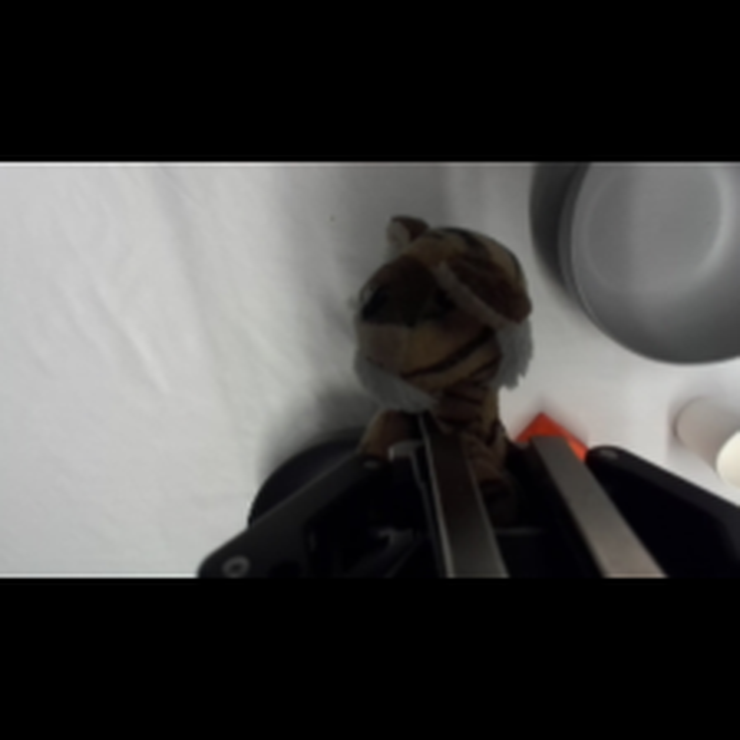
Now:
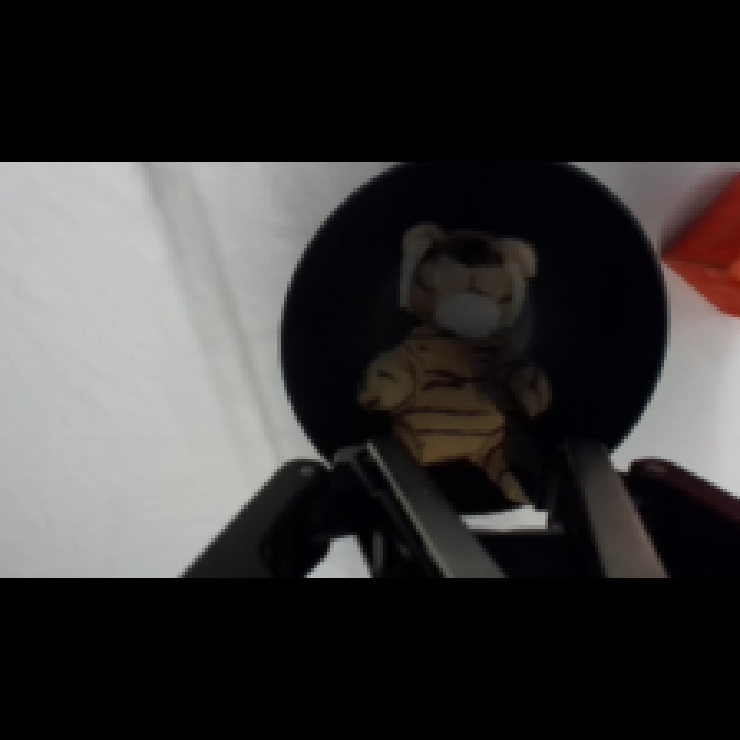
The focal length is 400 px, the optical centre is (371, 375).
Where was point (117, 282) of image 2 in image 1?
[132, 462]
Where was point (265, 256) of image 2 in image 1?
[239, 449]
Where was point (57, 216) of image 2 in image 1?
[94, 421]
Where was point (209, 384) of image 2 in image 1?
[195, 528]
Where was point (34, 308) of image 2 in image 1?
[69, 477]
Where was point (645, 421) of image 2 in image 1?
hidden
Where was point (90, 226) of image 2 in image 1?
[117, 427]
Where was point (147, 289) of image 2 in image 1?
[154, 466]
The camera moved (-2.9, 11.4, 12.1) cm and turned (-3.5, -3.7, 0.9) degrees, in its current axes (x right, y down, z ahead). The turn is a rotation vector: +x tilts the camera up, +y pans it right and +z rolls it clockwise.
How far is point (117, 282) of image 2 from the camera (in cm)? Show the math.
In image 1: (132, 462)
Lens distortion: small
Corrected for the turn = (132, 462) rotated by (3.5, 3.7, -0.9) degrees = (169, 437)
Parallax in y = 437 - 282 = 155 px
Pixels from centre = 437 - 375 = 62 px
Depth = (focal length * move down - pixels from centre * move ahead) / parallax = (400 * 11.4 - 62 * 12.1) / 155 = (4560 - 750.2) / 155 = 3809.8 / 155 = 24.6 cm
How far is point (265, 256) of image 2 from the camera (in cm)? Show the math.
In image 1: (239, 449)
Lens distortion: small
Corrected for the turn = (239, 449) rotated by (3.5, 3.7, -0.9) degrees = (269, 425)
Parallax in y = 425 - 256 = 169 px
Pixels from centre = 425 - 375 = 50 px
Depth = (focal length * move down - pixels from centre * move ahead) / parallax = (400 * 11.4 - 50 * 12.1) / 169 = (4560 - 605) / 169 = 3955 / 169 = 23.4 cm
